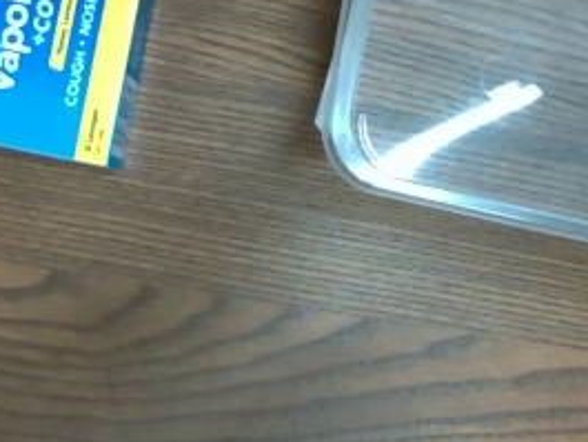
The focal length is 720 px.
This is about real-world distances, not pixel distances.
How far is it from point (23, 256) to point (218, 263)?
8.0 cm

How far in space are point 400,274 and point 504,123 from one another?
0.08 m

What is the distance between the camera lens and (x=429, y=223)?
312mm

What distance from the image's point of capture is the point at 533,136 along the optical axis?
1.029 feet

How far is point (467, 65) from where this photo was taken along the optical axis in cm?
31.3

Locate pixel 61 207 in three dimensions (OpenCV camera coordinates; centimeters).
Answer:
(-9.6, -0.5, 30.8)

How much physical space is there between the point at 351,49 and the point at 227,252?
101 mm

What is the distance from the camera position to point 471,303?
312mm

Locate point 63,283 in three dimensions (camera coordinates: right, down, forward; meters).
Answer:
(-0.096, 0.026, 0.307)

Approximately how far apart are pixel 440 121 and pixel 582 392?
5.40 inches

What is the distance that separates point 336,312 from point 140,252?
0.09 m

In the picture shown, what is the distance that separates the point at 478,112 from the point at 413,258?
7.0 cm

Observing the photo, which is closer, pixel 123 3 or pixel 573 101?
pixel 123 3

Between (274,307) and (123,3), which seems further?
(274,307)

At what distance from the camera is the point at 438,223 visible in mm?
312

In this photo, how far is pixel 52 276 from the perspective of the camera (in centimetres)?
30.7

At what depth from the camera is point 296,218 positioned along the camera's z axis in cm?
31.1

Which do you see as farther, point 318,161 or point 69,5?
point 318,161

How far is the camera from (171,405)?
30.8 cm

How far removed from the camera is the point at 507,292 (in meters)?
0.31

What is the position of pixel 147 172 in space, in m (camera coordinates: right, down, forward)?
(-0.061, -0.020, 0.309)
